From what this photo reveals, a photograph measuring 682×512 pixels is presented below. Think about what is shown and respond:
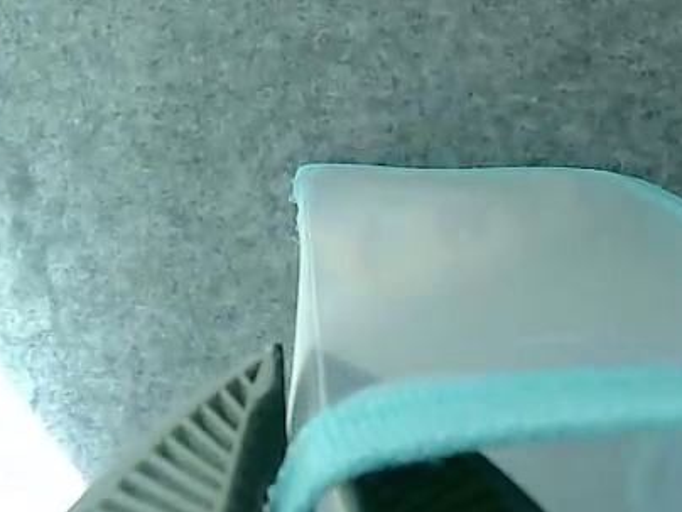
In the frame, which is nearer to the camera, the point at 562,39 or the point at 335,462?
the point at 335,462

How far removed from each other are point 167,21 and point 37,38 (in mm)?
48

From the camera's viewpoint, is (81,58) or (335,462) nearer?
(335,462)

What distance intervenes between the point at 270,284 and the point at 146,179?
59 mm

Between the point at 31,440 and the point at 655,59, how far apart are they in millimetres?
258

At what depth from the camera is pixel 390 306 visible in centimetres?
25.9

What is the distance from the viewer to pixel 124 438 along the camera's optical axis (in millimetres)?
269

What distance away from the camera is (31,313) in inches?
10.88

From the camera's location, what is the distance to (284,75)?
279 mm

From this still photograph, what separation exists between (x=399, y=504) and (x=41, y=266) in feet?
0.717

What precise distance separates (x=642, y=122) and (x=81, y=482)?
0.234 m

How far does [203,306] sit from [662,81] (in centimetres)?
18.2

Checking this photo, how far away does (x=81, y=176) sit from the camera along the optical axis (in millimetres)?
280

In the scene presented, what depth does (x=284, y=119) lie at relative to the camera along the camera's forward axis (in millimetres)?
277

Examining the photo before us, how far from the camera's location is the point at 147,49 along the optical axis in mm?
283

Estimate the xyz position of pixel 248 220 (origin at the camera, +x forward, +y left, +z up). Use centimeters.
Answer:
(27.5, 3.3, 1.3)

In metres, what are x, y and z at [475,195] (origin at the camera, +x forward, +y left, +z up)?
(0.266, -0.047, 0.021)

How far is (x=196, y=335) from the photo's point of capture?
0.272 meters

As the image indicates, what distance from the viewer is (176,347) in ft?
0.891

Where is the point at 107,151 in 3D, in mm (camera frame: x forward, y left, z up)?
(280, 84, 38)

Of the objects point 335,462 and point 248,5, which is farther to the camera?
point 248,5
